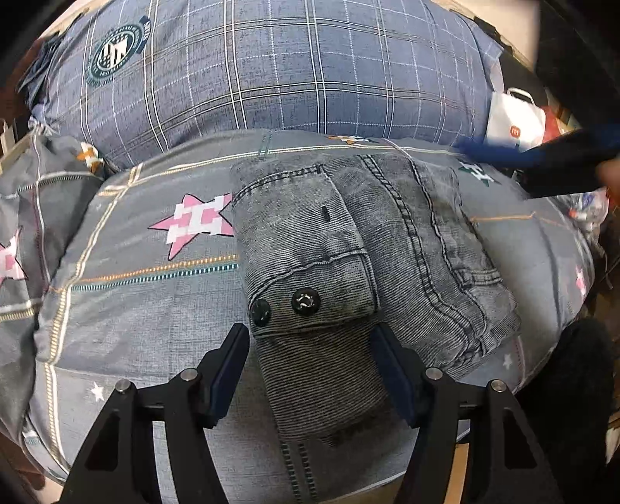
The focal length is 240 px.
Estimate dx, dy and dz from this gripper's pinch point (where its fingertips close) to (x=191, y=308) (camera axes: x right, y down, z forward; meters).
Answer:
(-0.087, -0.002, 0.028)

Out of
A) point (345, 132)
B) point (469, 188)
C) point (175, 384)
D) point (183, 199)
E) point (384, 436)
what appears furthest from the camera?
point (345, 132)

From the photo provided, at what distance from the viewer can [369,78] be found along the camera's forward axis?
14.05 inches

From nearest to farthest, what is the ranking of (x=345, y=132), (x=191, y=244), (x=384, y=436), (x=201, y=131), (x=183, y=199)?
1. (x=384, y=436)
2. (x=191, y=244)
3. (x=183, y=199)
4. (x=201, y=131)
5. (x=345, y=132)

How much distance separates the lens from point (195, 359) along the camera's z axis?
0.14m

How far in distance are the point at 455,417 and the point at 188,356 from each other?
15.2 cm

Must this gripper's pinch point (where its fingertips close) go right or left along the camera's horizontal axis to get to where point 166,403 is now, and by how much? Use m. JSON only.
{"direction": "left", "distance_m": 0.045}

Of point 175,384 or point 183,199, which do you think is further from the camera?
point 183,199

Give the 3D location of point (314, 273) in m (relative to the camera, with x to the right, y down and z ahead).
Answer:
(0.002, 0.004, 0.120)

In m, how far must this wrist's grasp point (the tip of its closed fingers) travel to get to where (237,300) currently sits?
0.06

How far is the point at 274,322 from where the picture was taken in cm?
11.3

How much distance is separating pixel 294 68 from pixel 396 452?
0.53 m

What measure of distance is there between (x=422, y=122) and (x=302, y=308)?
548 millimetres

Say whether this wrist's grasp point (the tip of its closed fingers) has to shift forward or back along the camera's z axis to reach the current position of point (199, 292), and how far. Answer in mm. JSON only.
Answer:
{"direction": "forward", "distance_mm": 36}

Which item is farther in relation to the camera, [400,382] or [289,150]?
[289,150]

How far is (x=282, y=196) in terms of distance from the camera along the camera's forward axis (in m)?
0.15

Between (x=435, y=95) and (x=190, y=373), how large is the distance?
0.64 m

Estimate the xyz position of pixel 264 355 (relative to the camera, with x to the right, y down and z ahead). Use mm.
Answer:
(-22, 45, 111)

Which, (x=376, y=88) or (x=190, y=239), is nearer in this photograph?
(x=190, y=239)

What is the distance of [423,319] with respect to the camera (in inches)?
4.75

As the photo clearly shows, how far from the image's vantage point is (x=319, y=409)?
9.9cm

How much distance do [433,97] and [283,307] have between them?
0.58 meters

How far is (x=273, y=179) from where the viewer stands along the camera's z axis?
15.8cm

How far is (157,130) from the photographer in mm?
315

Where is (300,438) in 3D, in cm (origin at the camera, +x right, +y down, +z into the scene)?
(-0.5, 8.6, 9.6)

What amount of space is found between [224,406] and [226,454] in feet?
0.25

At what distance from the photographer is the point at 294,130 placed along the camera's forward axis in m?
0.40
